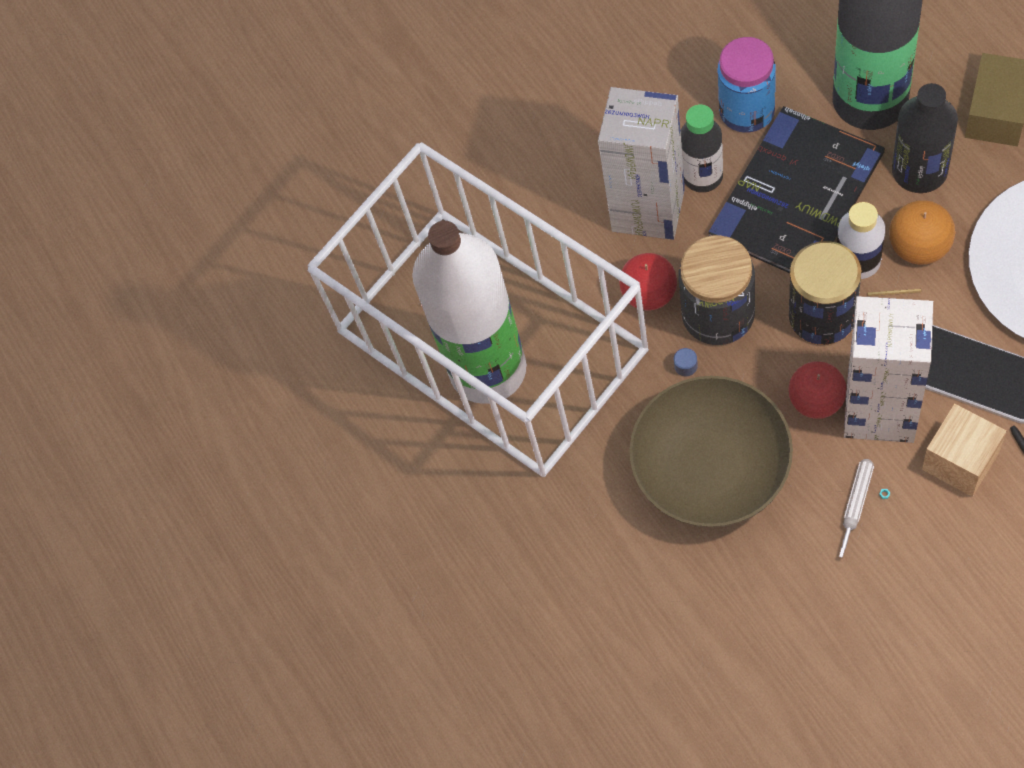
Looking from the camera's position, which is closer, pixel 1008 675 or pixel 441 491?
pixel 1008 675

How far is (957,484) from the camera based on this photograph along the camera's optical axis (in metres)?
1.868

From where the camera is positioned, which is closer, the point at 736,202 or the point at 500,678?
the point at 500,678

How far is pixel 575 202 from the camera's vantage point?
207.7 centimetres

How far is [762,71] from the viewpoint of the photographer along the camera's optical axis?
1989mm

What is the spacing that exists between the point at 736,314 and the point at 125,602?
732 mm

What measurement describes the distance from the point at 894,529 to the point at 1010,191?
1.366 feet

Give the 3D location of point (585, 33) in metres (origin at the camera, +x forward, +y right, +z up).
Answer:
(2.172, 0.089, 0.427)

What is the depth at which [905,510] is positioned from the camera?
187.5cm

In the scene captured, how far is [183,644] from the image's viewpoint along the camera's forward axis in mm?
1915

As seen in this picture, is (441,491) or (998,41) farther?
(998,41)

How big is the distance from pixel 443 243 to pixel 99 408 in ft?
1.793

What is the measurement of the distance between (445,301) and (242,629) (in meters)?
0.435

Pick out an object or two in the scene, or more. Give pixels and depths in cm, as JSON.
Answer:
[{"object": "bottle", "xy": [924, 140], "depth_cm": 192.8}]

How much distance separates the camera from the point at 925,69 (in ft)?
6.861

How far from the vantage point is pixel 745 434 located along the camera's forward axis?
6.318 ft

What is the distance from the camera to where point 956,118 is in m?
1.935

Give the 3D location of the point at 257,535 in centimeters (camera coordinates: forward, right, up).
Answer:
(195.6, -27.9, -16.6)
